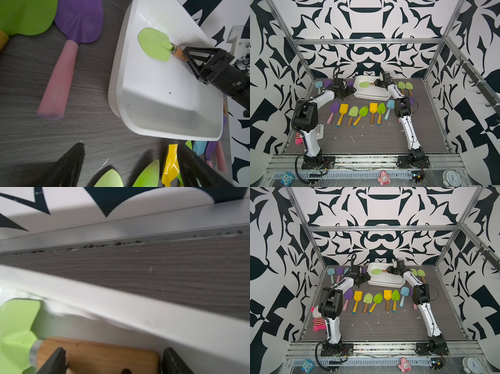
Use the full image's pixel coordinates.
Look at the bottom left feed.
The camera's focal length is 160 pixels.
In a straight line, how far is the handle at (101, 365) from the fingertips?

16 mm

